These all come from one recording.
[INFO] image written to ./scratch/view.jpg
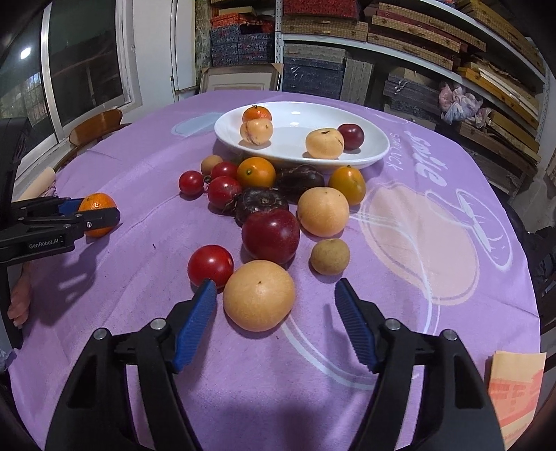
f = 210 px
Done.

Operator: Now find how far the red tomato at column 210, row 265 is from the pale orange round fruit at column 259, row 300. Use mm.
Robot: I get 40 millimeters.
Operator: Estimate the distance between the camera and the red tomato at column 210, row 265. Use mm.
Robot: 129 millimeters.
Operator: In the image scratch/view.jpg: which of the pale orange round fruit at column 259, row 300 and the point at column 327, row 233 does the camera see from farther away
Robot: Farther: the point at column 327, row 233
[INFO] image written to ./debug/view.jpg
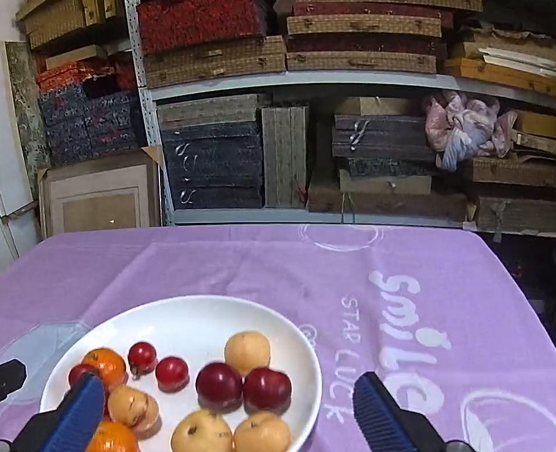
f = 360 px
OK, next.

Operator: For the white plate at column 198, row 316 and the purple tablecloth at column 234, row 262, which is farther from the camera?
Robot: The purple tablecloth is more distant.
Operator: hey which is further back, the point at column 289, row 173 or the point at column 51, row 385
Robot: Probably the point at column 289, row 173.
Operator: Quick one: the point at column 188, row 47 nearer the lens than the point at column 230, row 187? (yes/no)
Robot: Yes.
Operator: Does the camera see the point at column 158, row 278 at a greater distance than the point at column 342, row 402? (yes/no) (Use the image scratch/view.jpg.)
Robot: Yes.
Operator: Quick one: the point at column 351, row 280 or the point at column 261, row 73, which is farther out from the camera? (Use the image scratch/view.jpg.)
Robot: I'd go with the point at column 261, row 73.
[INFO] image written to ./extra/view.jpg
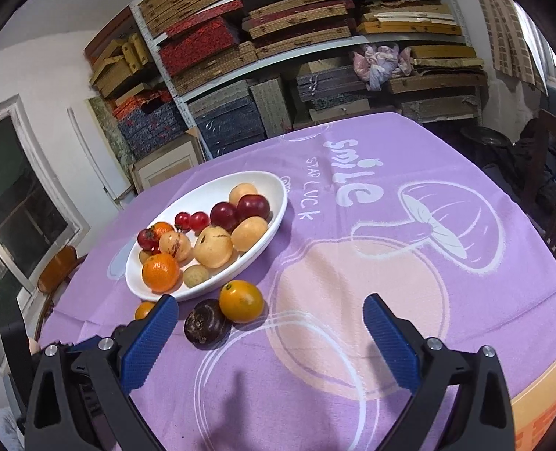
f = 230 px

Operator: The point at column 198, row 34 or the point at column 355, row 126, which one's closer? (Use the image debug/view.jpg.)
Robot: The point at column 198, row 34.
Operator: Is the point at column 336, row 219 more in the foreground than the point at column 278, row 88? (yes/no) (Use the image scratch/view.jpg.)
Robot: Yes.
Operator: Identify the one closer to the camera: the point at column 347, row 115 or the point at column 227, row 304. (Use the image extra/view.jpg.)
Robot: Going with the point at column 227, row 304.
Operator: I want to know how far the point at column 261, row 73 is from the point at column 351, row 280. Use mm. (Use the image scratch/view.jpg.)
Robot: The distance is about 1435 millimeters.
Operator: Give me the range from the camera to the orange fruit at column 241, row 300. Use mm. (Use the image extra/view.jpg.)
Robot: 177 millimeters or so.
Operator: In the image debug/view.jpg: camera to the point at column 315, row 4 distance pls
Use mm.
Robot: It's 1107 millimeters away.
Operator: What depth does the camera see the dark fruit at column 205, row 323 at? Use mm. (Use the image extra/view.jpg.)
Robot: Estimated at 177 millimeters.
